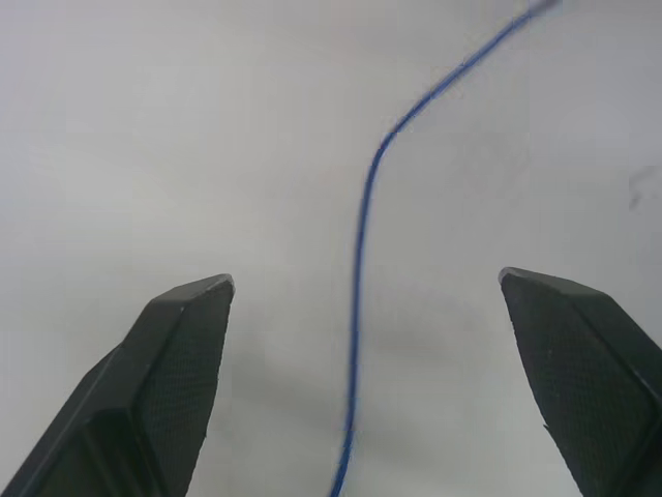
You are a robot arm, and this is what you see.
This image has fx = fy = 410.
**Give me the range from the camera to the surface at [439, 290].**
13.2cm

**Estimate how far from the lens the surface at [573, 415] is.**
7.1cm

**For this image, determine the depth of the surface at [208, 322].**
8.4cm

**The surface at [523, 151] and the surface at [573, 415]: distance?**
10.4cm

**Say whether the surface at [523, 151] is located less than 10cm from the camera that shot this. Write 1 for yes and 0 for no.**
0

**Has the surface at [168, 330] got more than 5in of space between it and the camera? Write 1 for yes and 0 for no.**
0

